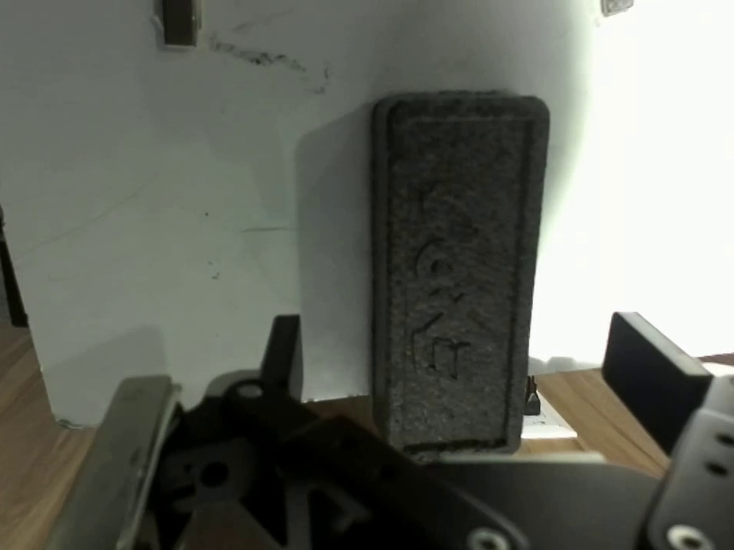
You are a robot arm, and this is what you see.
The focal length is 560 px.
**Question:** Find the white panel. Give the pixel, then the depth in metres.
**Answer:** (172,191), 0.194m

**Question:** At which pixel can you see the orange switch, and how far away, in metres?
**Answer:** No orange switch in this image

**Question:** 0.084m: is pixel (537,205) farther than that from the camera?
**Answer:** Yes

**Question:** How far is pixel (7,219) from pixel (553,40)?
**Answer:** 0.197m

